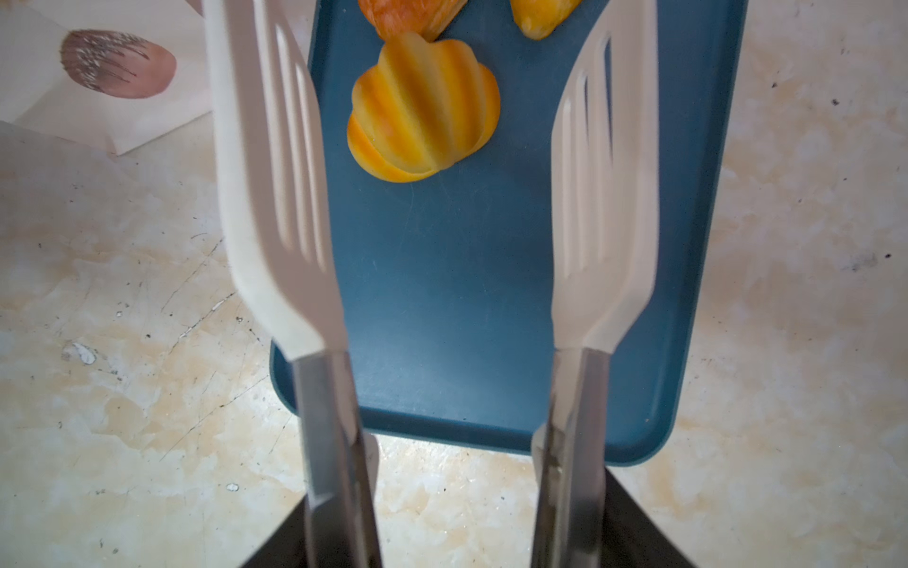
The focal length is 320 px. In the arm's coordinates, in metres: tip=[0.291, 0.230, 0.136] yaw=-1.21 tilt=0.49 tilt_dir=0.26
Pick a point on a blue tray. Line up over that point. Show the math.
Blue tray: at (442, 245)
Going straight down, the gripper lands at: (446, 360)
Offset right in the image ≈ -0.003 m
Offset up in the image ≈ 0.072 m
Image right, in the arm's axes = (cos(yaw), sin(yaw)) = (cos(-1.21), sin(-1.21)) = (0.353, -0.936)
Image up, in the arm's axes = (-sin(yaw), cos(yaw)) = (0.936, 0.353)
Move = offset right × image right + offset up × image up = -0.003 × (0.353, -0.936) + 0.072 × (0.936, 0.353) = (0.066, 0.028) m
New position = tip + move = (0.291, 0.230) + (0.066, 0.028) = (0.357, 0.258) m
Length of the move = √(0.066² + 0.028²) = 0.072 m
Lined up already (within 0.02 m)? 0.072 ≥ 0.02, so no
